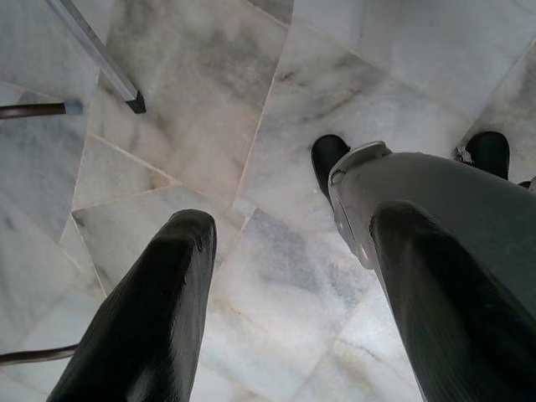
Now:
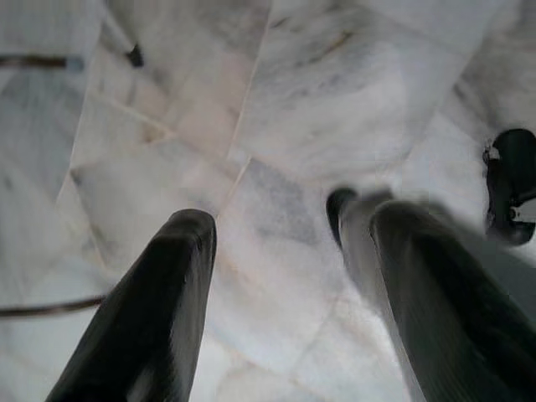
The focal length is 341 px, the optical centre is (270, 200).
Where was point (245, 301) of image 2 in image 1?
[248, 339]
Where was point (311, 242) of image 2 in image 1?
[312, 288]
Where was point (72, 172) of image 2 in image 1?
[75, 214]
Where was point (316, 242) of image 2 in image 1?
[316, 288]
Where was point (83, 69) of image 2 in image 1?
[83, 111]
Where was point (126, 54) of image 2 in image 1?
[127, 102]
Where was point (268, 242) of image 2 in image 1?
[271, 287]
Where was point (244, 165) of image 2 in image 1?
[248, 215]
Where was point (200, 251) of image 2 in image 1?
on the gripper
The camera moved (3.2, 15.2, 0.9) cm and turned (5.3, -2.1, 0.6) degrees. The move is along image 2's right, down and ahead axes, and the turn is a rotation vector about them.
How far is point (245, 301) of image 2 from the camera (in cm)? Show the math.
Match in image 1: (248, 339)
Lens distortion: small
Corrected for the turn = (248, 339) rotated by (-5.3, 2.1, -0.6) degrees = (262, 377)
Parallax in y = 377 - 301 = 76 px
Pixels from centre = 377 - 200 = 177 px
Depth = (focal length * move down - pixels from centre * move ahead) / parallax = (341 * 15.2 - 177 * 0.9) / 76 = (5183.2 - 159.3) / 76 = 5023.9 / 76 = 66.1 cm
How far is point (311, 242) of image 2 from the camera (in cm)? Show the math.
Match in image 1: (312, 288)
Lens distortion: small
Corrected for the turn = (312, 288) rotated by (-5.3, 2.1, -0.6) degrees = (327, 323)
Parallax in y = 323 - 242 = 81 px
Pixels from centre = 323 - 200 = 123 px
Depth = (focal length * move down - pixels from centre * move ahead) / parallax = (341 * 15.2 - 123 * 0.9) / 81 = (5183.2 - 110.7) / 81 = 5072.5 / 81 = 62.6 cm
